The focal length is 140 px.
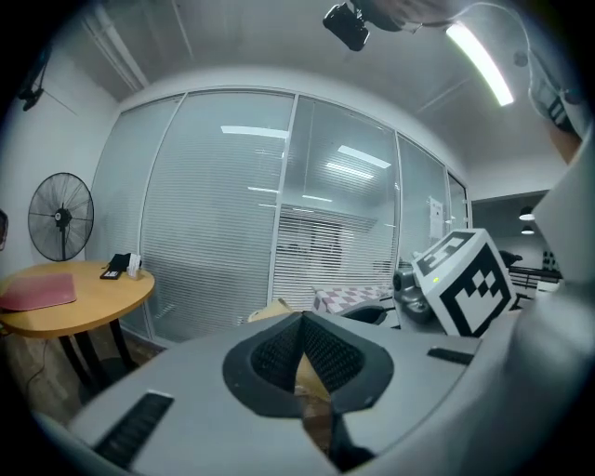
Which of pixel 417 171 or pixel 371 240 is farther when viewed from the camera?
pixel 417 171

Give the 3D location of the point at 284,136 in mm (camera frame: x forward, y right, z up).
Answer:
(914, -110, 786)

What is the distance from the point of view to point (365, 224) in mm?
1039

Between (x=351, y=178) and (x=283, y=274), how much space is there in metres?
0.896

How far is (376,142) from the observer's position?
106.2cm

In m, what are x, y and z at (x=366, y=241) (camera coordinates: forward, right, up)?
(1.042, 0.528, -0.008)

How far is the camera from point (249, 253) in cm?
89.2

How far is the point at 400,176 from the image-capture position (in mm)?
1092

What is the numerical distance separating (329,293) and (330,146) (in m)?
1.083

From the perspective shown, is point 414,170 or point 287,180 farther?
point 414,170

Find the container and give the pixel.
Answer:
(271,312)

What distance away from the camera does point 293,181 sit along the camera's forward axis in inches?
36.74

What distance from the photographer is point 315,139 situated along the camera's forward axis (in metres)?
0.956

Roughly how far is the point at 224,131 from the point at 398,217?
62.83 inches

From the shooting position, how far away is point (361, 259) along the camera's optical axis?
103.4 centimetres

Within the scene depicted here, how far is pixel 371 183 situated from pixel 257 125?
101.3 cm

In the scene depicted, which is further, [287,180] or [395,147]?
[395,147]

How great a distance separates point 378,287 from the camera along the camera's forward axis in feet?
3.178
